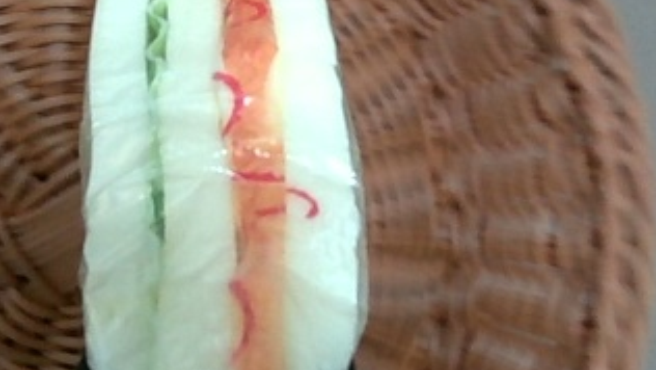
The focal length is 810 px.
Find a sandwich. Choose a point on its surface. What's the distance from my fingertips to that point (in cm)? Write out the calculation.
Where the fingertips would meet: pixel (228, 352), depth ≈ 16.3 cm
Sandwich: pixel (221, 186), depth ≈ 13.7 cm
Forward = object depth - fingertip depth = 13.7 - 16.3 = -2.6 cm
Right of the fingertips ≈ 0.1 cm
Down from the fingertips ≈ -3.7 cm
Total distance = √(forward² + right² + down²) = √((-2.6)² + 0.1² + (-3.7)²) = 4.5 cm
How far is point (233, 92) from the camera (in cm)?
14.4
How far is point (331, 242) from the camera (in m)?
0.135
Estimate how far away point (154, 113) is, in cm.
14.3
